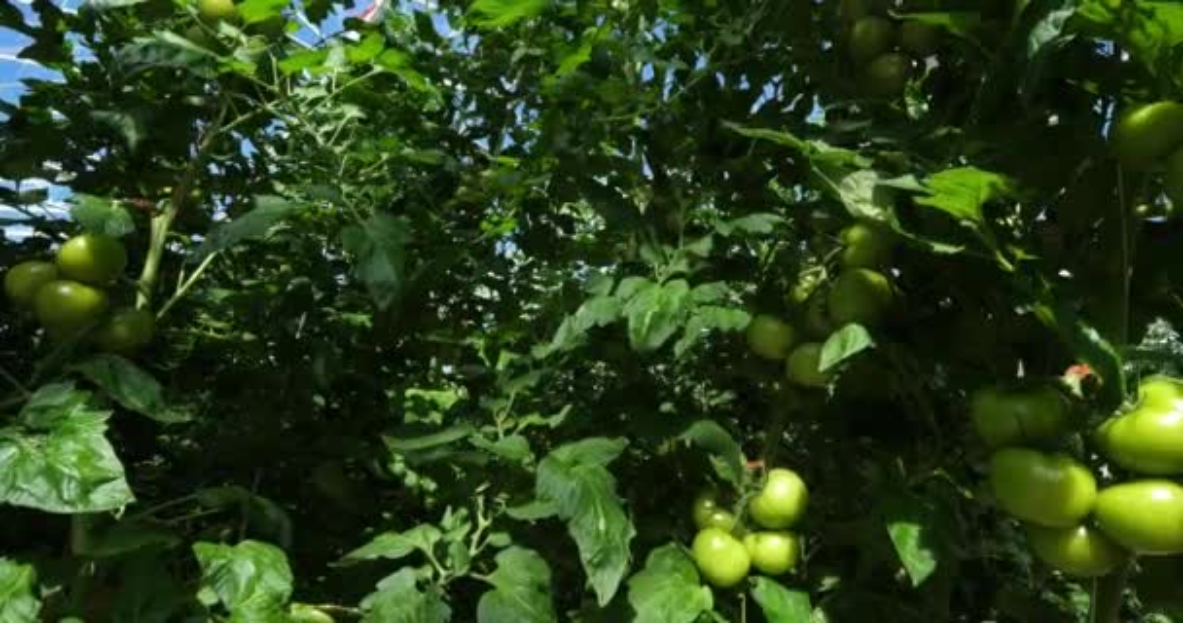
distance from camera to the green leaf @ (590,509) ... 1.118 m
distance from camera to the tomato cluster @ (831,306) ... 1.201 m
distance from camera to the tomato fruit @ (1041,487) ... 1.027 m
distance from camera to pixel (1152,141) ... 1.012 m
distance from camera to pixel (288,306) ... 1.449 m
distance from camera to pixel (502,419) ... 1.294 m
